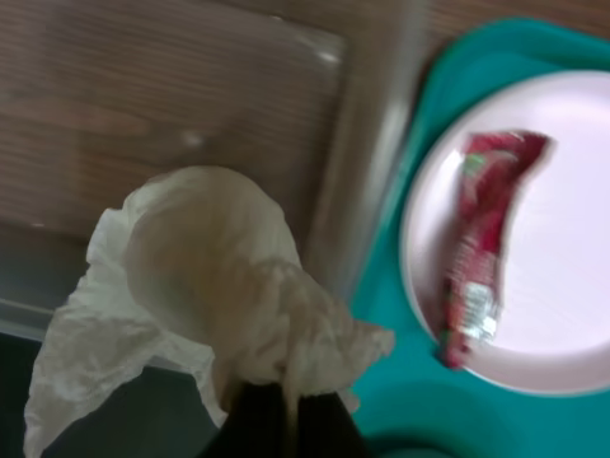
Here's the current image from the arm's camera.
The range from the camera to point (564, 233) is 258 mm.
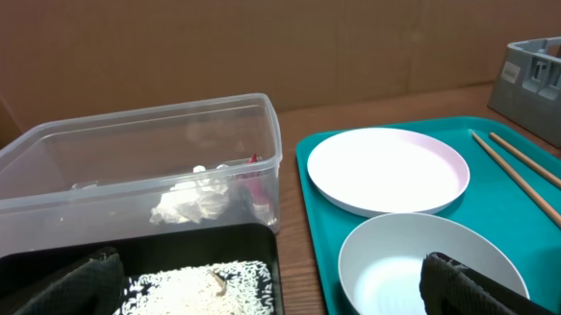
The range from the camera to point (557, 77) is 417 mm.
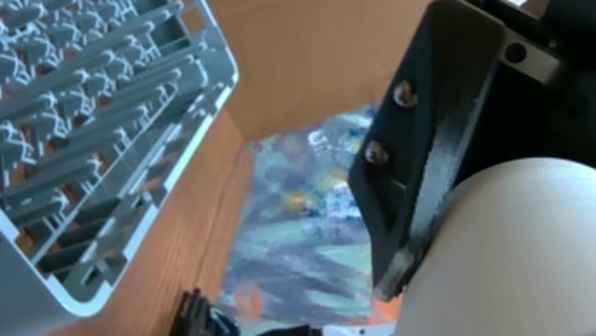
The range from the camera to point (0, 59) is 475 mm.
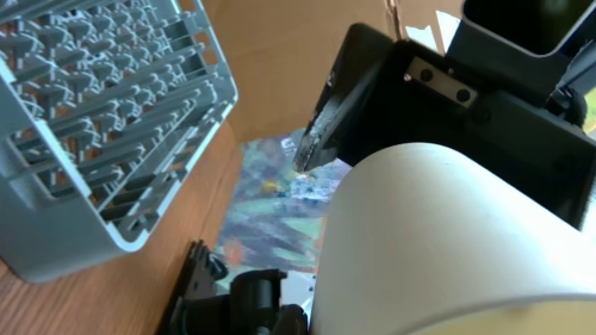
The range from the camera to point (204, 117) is 651 mm.
